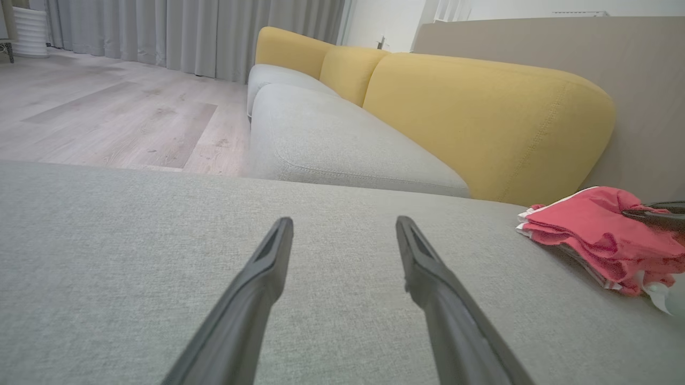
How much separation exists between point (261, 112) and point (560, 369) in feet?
3.26

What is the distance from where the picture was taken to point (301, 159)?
0.55 m

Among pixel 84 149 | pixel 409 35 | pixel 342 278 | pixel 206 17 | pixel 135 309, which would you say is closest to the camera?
pixel 135 309

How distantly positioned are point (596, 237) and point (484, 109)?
0.57m

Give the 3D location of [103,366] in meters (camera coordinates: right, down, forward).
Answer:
(-0.117, 0.079, 0.121)

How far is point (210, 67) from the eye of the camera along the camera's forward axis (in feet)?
9.75

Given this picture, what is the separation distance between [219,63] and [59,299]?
11.606ft

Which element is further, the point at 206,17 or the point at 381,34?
the point at 206,17

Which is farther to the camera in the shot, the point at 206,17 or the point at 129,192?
the point at 206,17

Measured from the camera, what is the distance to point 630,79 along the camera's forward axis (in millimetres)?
673

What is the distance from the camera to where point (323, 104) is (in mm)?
1047

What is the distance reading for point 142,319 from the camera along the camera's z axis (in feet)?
0.47

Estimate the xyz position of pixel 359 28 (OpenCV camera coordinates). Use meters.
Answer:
(0.172, -1.746, 2.565)

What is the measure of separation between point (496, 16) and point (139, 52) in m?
3.36

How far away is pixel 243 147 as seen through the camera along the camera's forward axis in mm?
1405

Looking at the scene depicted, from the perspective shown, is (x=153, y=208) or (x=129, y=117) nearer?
(x=153, y=208)

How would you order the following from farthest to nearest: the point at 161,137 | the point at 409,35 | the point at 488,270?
the point at 409,35 → the point at 161,137 → the point at 488,270

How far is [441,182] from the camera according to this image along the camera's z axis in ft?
2.18

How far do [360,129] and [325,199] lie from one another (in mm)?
529

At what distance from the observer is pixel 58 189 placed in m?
0.23

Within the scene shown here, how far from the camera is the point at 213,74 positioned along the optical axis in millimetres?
3013

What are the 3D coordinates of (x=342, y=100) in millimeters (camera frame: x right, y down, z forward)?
(1, -534, 1348)

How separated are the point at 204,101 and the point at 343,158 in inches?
75.58
